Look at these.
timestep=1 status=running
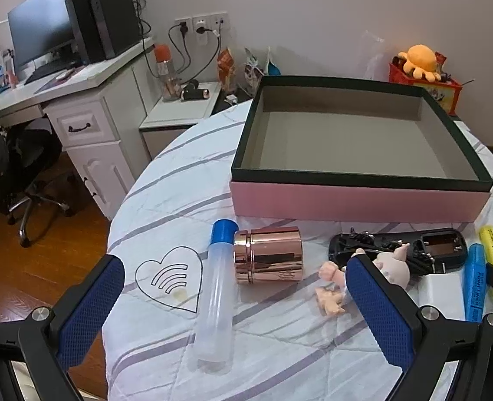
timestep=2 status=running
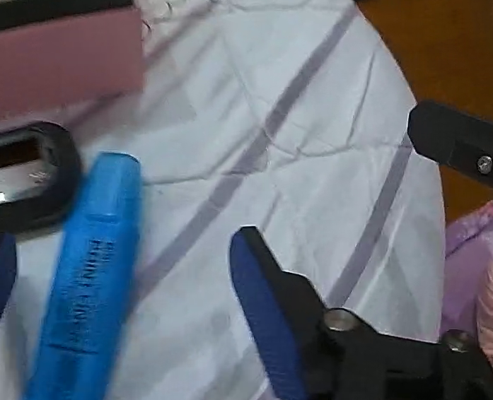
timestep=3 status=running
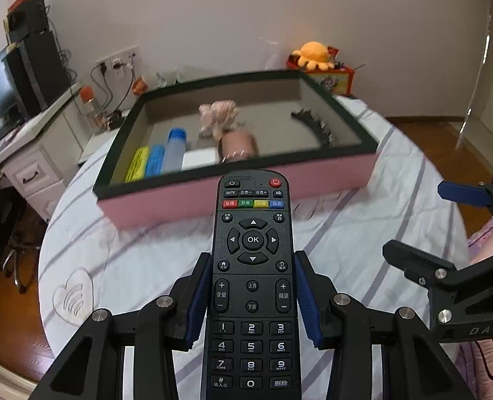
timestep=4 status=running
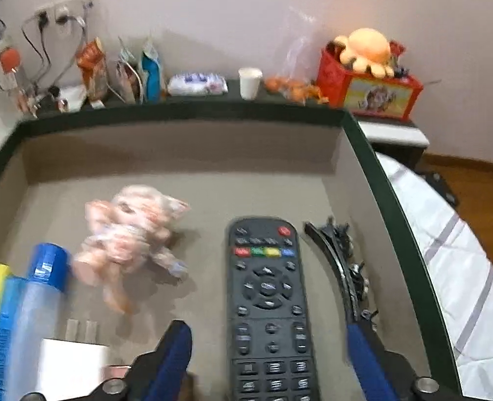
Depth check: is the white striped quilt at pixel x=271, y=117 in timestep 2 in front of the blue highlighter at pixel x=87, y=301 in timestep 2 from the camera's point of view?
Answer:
No.
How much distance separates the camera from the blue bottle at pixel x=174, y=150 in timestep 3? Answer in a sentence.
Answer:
That's 25.3 cm.
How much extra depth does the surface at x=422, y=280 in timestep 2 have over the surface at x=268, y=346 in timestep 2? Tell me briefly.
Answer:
7.4 cm behind.
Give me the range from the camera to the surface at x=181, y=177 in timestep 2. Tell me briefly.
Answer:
Around 16.9 cm.
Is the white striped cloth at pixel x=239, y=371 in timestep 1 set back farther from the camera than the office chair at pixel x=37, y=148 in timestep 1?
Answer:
No.
